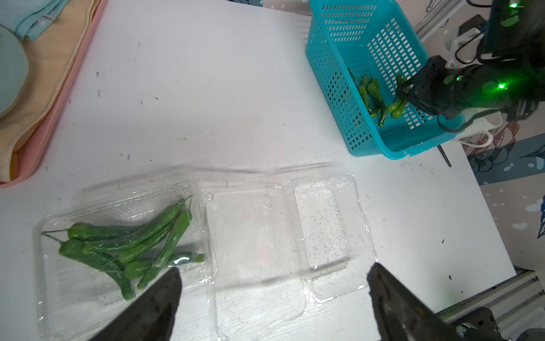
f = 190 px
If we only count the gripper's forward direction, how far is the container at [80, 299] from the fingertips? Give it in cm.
about 8.3 cm
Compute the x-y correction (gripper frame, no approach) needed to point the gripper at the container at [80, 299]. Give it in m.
left 0.243 m, then down 0.161 m
